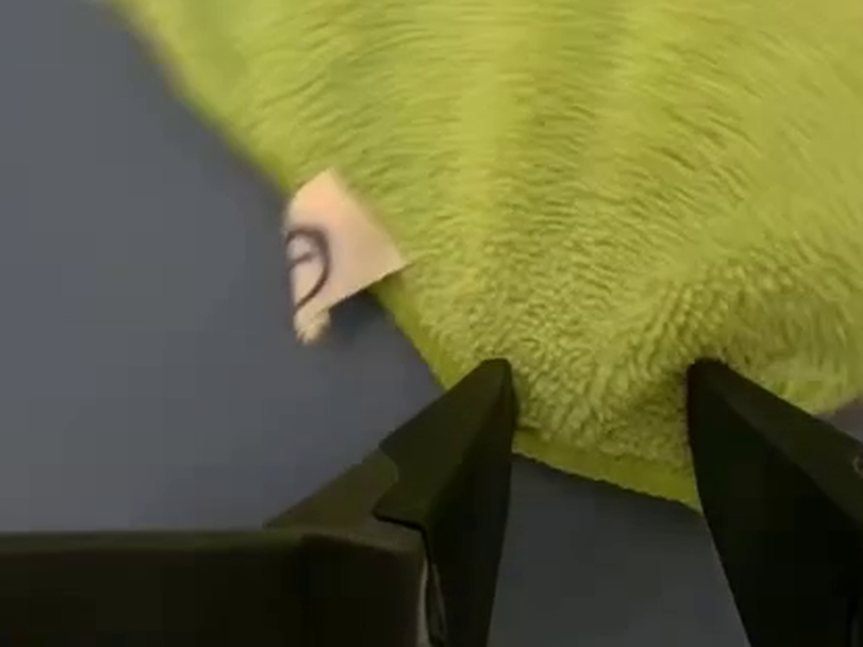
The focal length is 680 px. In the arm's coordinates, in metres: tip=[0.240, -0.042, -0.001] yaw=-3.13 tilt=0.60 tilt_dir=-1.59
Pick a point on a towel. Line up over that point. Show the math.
Towel: pixel (674, 109)
Where the gripper would land: (596, 397)
Error right in the image ≈ 0.013 m
Error up in the image ≈ 0.045 m
Image right, in the arm's axes = (cos(yaw), sin(yaw)) = (cos(-3.13), sin(-3.13)) = (-1.000, -0.012)
Image up, in the arm's axes = (-sin(yaw), cos(yaw)) = (0.012, -1.000)
Move = error right * image right + error up * image up = 0.013 * (-1.000, -0.012) + 0.045 * (0.012, -1.000) = (-0.012, -0.045) m
New position = tip + move = (0.240, -0.042) + (-0.012, -0.045) = (0.228, -0.087) m
Distance to move = sqrt((-0.012)^2 + (-0.045)^2) = 0.047 m
Lined up before the move (within 0.02 m)? 0.047 >= 0.02, so no
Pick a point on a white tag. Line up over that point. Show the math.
White tag: pixel (346, 254)
Where the gripper would land: (596, 397)
Error right in the image ≈ -0.042 m
Error up in the image ≈ 0.022 m
Image right, in the arm's axes = (cos(yaw), sin(yaw)) = (cos(-3.13), sin(-3.13)) = (-1.000, -0.012)
Image up, in the arm's axes = (-sin(yaw), cos(yaw)) = (0.012, -1.000)
Move = error right * image right + error up * image up = -0.042 * (-1.000, -0.012) + 0.022 * (0.012, -1.000) = (0.042, -0.021) m
New position = tip + move = (0.240, -0.042) + (0.042, -0.021) = (0.282, -0.063) m
Distance to move = sqrt(0.042^2 + (-0.021)^2) = 0.047 m
Lined up before the move (within 0.02 m)? 0.047 >= 0.02, so no
